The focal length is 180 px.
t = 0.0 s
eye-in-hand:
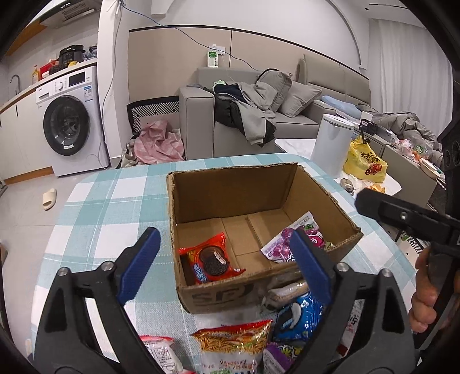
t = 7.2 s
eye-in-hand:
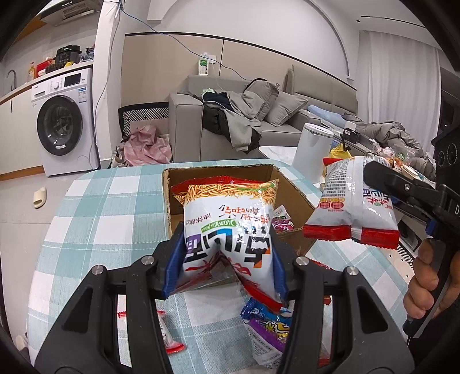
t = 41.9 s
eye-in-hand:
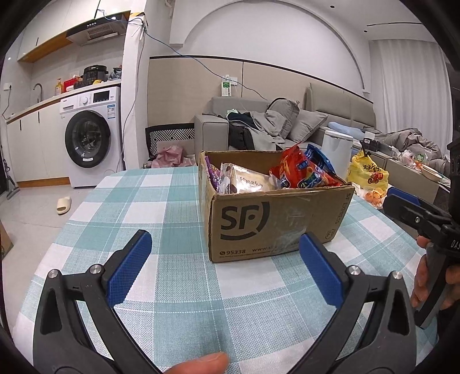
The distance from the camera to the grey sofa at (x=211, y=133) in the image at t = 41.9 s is 1.221 m.
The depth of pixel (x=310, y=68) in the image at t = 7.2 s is 2.111 m.
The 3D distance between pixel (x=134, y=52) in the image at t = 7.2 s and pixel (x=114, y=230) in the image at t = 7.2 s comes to 1.822 m.
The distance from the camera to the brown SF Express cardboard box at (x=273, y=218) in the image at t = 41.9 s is 0.203 m.
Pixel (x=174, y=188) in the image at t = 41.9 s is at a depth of 0.436 m.
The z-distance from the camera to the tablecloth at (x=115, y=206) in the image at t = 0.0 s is 0.327 m.
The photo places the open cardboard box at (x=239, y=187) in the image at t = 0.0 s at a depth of 0.279 m.
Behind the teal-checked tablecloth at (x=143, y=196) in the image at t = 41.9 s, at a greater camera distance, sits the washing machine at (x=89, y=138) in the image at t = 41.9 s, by 0.772 m.
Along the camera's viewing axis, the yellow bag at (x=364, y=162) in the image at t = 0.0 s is 0.647 m out.
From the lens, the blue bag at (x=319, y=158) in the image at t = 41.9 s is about 0.238 m away.
